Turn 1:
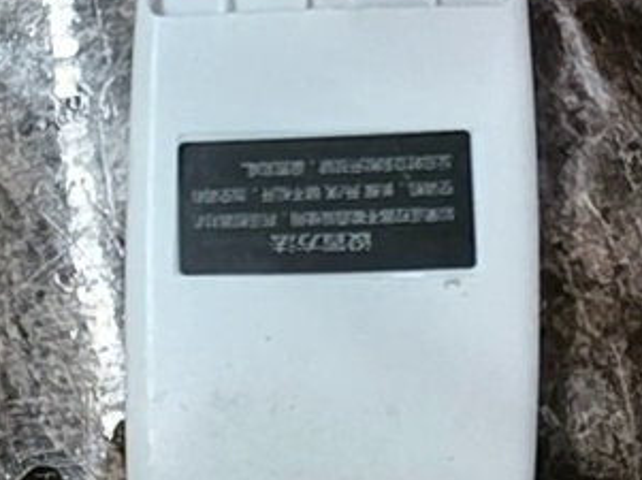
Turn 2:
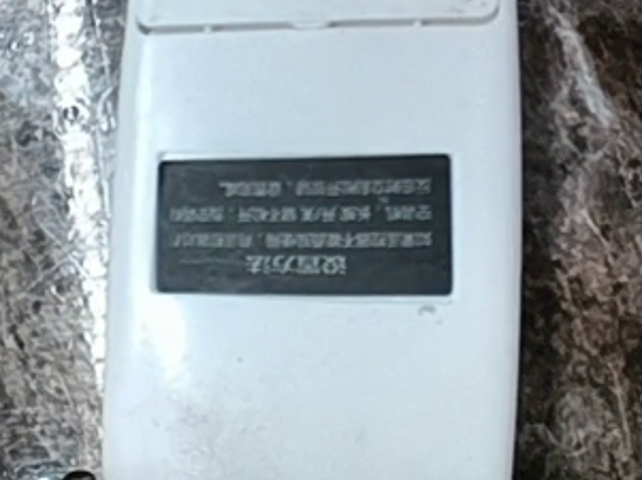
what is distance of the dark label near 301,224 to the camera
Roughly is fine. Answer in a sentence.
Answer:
The dark label near 301,224 sits about 0.09 metres away.
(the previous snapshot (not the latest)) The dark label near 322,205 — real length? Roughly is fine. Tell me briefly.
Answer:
Around 0.04 metres long.
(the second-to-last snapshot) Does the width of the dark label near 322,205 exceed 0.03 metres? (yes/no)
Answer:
no
